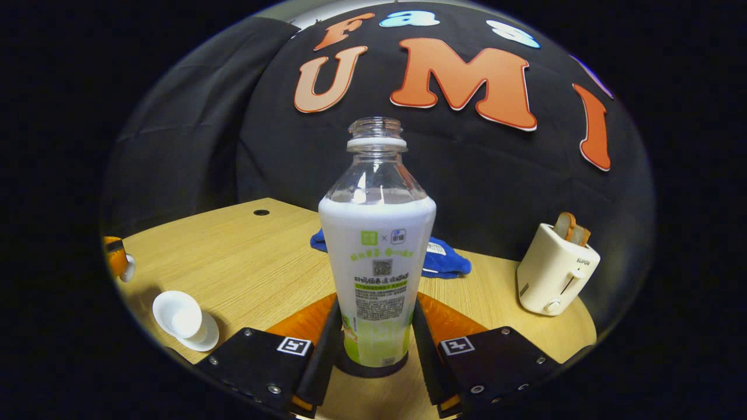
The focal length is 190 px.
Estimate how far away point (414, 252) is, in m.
0.084
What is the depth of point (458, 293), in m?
0.305
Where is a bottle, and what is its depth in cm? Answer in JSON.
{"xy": [377, 209], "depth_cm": 7.5}
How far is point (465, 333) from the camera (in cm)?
7.2
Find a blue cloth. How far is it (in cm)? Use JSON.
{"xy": [447, 266], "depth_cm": 35.0}
